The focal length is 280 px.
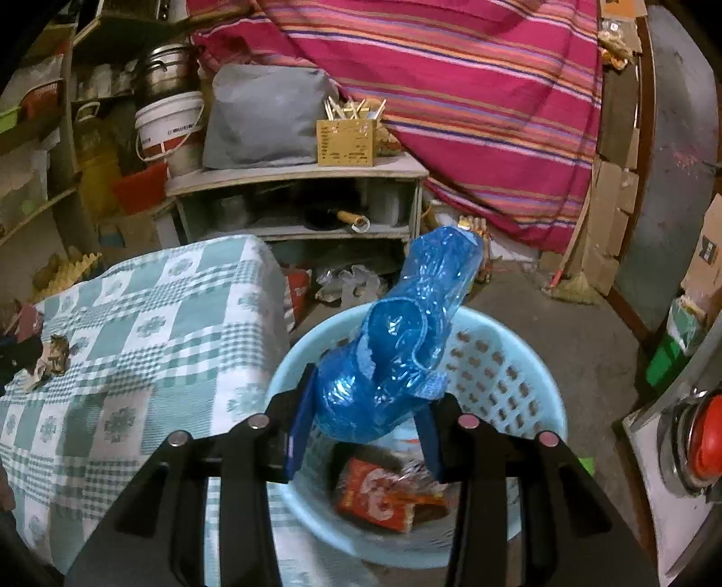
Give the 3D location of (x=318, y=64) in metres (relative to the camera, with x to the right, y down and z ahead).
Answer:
(-0.161, -0.849, 0.746)

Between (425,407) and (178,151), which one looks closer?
(425,407)

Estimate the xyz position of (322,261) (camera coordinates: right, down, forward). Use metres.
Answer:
(-0.147, -0.132, 1.030)

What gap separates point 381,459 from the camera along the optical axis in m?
0.313

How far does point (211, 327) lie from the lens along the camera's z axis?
29.1 centimetres

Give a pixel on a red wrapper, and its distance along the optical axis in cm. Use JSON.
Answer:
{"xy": [383, 496], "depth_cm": 25.9}

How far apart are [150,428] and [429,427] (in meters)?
0.254

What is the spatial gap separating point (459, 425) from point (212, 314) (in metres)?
0.319

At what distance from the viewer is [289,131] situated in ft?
2.207

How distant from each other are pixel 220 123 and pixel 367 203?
58.6 cm

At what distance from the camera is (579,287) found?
43.09 inches

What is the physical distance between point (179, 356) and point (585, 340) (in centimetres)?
134.6

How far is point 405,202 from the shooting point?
77.6 centimetres

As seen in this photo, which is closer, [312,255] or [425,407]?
[425,407]

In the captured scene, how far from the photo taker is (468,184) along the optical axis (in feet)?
3.342

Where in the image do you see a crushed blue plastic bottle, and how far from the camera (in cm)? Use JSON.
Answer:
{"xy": [406, 338], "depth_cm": 9.2}

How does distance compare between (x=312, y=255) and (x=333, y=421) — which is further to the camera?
(x=312, y=255)

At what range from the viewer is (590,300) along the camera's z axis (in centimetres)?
108.2

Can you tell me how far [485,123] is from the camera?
0.851m
